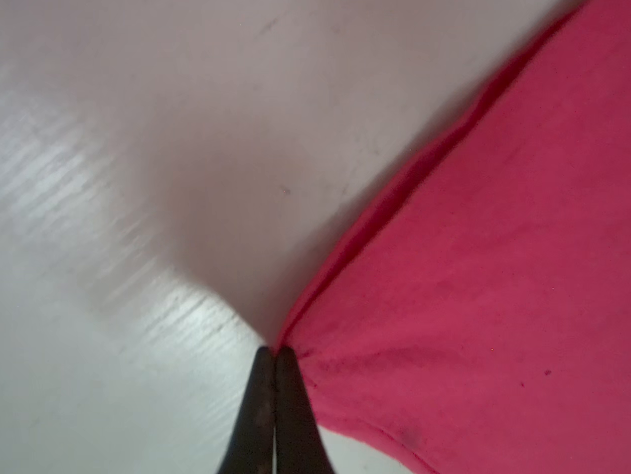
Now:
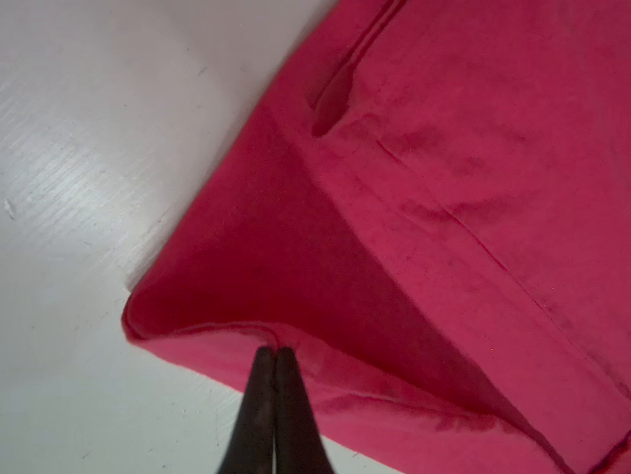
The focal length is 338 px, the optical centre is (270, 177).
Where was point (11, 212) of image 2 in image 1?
out of view
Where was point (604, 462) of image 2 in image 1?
out of view
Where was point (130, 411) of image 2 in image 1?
out of view
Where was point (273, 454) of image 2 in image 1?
on the gripper
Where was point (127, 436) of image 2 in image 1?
out of view
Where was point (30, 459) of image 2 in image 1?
out of view
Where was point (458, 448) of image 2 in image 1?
out of view
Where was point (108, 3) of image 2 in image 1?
out of view
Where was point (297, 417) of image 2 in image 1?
on the gripper
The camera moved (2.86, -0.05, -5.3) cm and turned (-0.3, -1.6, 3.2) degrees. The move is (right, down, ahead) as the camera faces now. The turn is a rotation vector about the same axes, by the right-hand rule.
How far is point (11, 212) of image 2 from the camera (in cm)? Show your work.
Match in image 1: out of view, so can't triangulate
Depth: about 13.0 cm
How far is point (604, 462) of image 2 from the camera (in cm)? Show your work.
Match in image 1: out of view, so can't triangulate
Depth: about 29.6 cm
